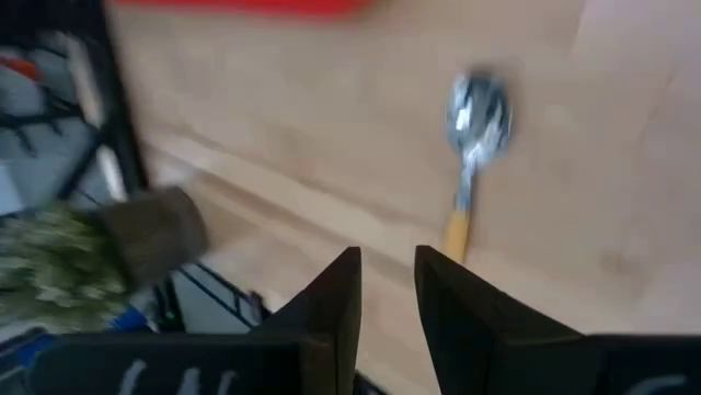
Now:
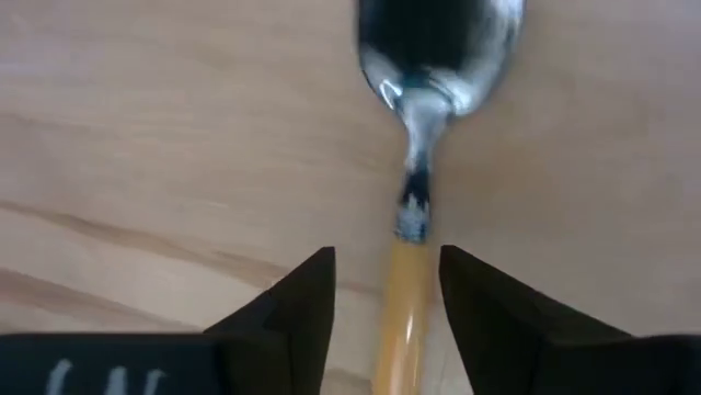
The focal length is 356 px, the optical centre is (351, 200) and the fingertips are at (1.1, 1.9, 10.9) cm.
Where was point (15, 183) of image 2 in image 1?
[277, 156]
